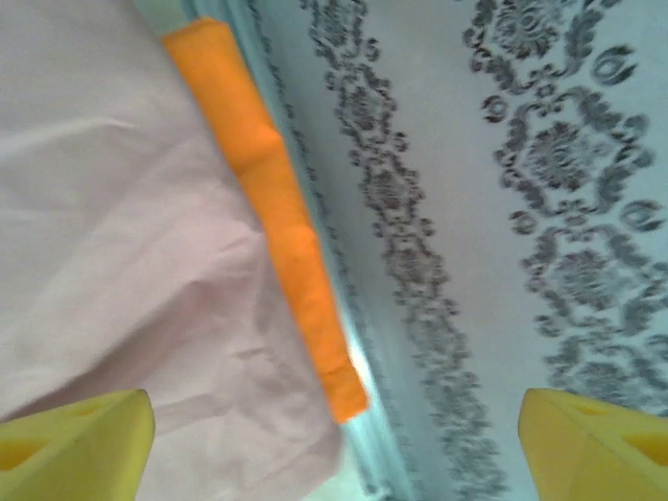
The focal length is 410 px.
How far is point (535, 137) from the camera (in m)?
0.182
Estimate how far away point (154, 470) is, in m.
0.201
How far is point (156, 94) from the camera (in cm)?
19.9
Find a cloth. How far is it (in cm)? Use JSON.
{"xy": [203, 49], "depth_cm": 23.9}
